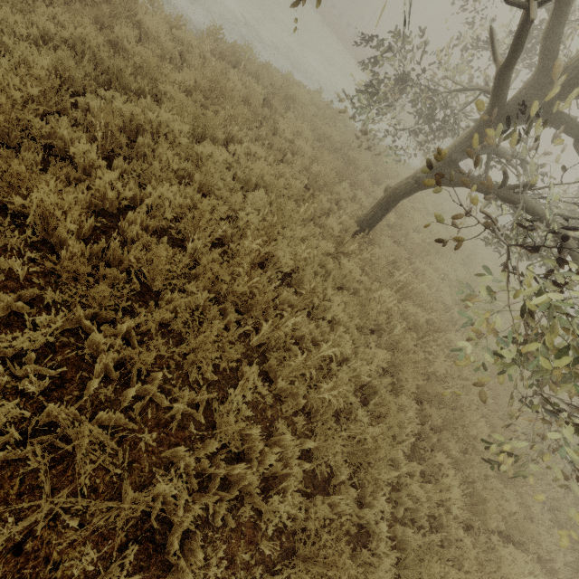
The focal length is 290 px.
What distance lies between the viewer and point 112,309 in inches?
128

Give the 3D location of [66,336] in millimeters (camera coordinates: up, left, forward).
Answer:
(-461, 2209, 2867)

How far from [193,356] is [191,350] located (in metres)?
0.28

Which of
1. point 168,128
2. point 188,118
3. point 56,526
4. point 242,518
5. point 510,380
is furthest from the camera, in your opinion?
point 188,118

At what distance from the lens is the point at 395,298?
5.65m

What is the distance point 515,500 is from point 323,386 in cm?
423

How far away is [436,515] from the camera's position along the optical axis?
12.8 feet

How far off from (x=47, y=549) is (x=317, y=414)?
2.79m

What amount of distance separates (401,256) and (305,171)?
140 inches

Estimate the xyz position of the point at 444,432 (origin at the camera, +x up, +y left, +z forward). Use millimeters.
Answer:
(-2422, -2621, 4891)

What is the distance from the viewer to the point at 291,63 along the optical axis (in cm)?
1364

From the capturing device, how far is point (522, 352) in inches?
136

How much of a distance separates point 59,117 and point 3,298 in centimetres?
321

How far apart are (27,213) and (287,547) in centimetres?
458

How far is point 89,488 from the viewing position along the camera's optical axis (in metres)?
2.40

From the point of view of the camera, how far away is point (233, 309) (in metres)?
3.85

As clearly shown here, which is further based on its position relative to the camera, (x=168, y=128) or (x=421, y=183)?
(x=421, y=183)

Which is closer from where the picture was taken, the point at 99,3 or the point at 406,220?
the point at 99,3

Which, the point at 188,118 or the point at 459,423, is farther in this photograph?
the point at 188,118

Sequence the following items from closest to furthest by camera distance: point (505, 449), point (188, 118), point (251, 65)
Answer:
point (505, 449) < point (188, 118) < point (251, 65)

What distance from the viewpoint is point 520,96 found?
15.0 ft

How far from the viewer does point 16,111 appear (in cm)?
323
